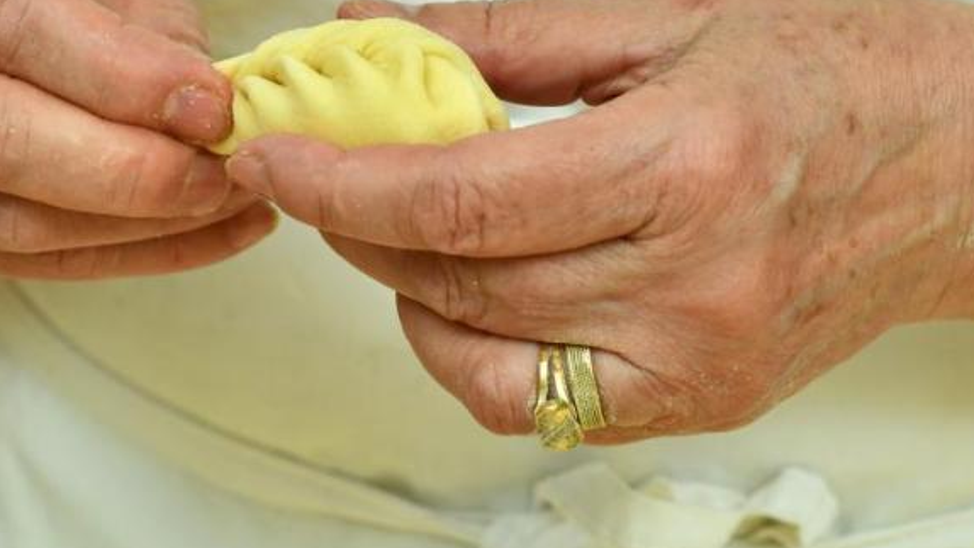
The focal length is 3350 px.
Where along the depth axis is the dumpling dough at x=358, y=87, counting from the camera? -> The dumpling dough at x=358, y=87 sits about 0.729 m away.
